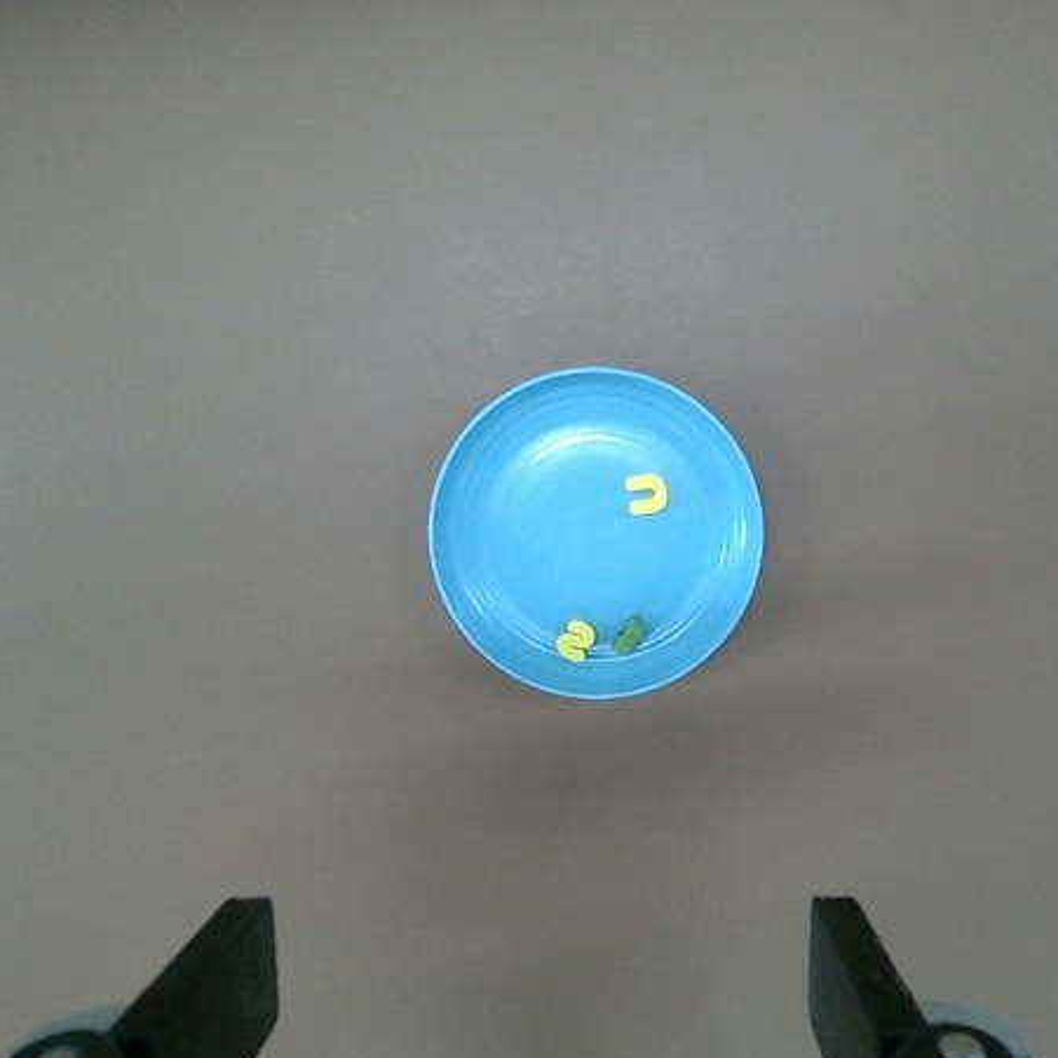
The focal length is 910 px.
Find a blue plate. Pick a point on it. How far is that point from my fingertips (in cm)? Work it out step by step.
Where the fingertips would meet: at (546, 917), depth ≈ 16.4 cm
Blue plate: at (540, 550), depth ≈ 55.8 cm
Ahead = object depth - fingertip depth = 55.8 - 16.4 = 39.4 cm
Right of the fingertips ≈ -2.8 cm
Down from the fingertips ≈ -7.6 cm
Total distance = √(ahead² + right² + down²) = √(39.4² + (-2.8)² + (-7.6)²) = 40.2 cm
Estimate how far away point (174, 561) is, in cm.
56.7
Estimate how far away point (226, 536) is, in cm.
56.5
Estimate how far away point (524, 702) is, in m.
0.58
